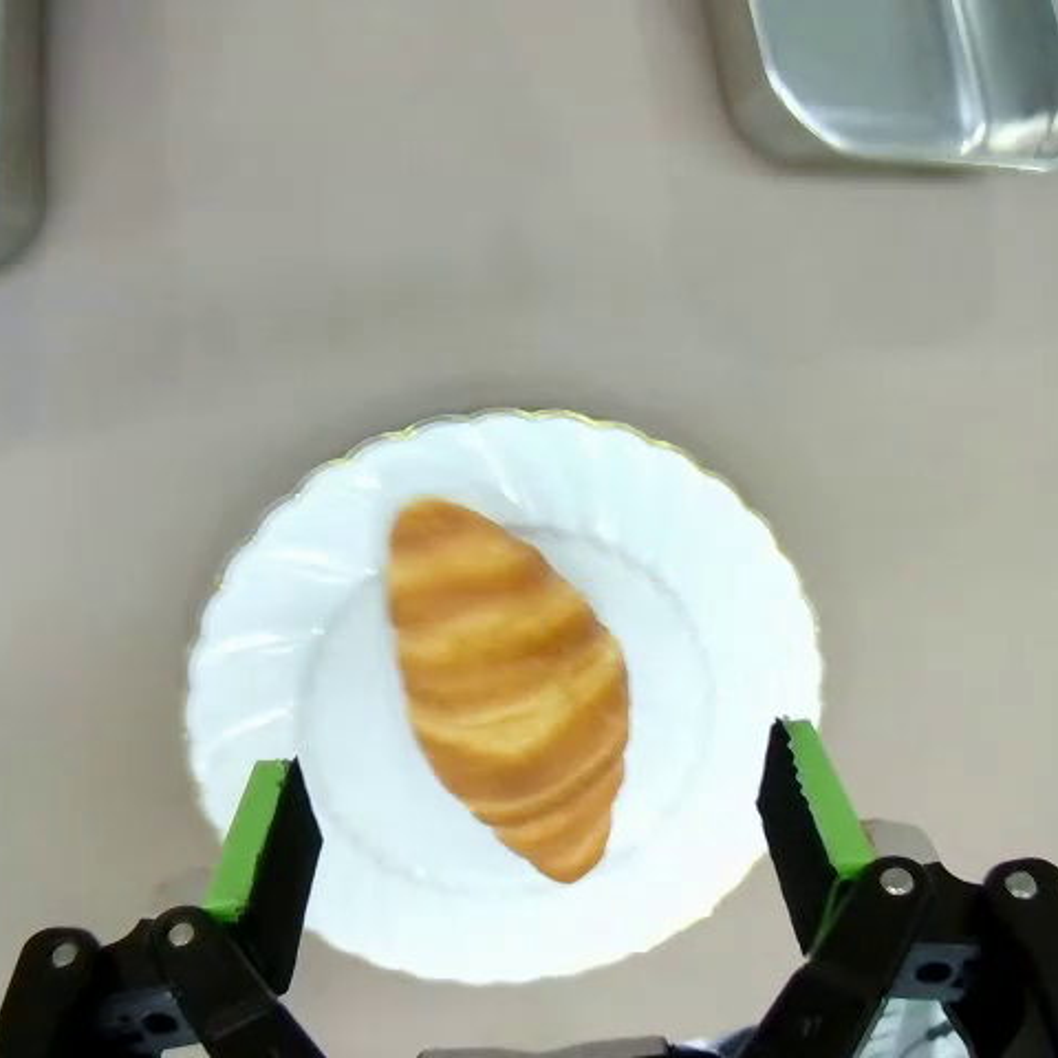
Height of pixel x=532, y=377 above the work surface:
0 cm
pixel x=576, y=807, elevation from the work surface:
4 cm
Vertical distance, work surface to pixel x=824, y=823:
17 cm
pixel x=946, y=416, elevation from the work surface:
0 cm
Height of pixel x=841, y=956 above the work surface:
20 cm
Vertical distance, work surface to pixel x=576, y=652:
4 cm
